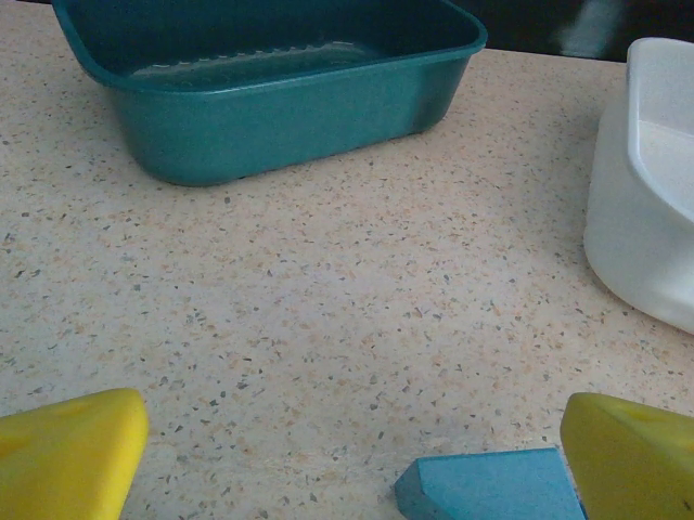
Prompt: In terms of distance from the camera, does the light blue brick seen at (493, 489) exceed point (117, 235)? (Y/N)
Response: N

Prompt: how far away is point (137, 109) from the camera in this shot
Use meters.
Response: Its depth is about 0.187 m.

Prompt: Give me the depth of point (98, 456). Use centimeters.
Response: The camera is 7.8 cm from point (98, 456).

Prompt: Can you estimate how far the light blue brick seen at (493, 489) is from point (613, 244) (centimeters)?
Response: It comes to 14.6 cm.

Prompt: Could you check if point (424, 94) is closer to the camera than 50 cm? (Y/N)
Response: Y

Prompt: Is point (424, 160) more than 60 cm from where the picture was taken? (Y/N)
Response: N

